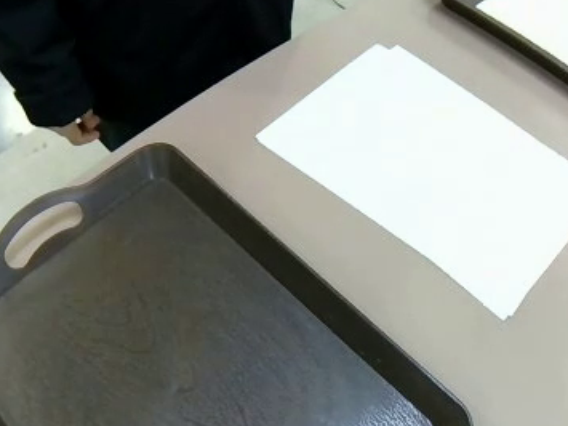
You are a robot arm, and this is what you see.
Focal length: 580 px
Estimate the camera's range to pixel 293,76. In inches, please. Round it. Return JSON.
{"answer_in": 25}
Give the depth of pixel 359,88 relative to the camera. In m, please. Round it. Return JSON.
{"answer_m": 0.63}
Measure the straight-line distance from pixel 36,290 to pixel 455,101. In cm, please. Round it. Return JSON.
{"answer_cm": 47}
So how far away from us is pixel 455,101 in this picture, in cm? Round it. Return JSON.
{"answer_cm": 62}
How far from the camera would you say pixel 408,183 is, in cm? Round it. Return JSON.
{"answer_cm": 55}
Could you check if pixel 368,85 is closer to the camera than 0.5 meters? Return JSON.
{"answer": false}
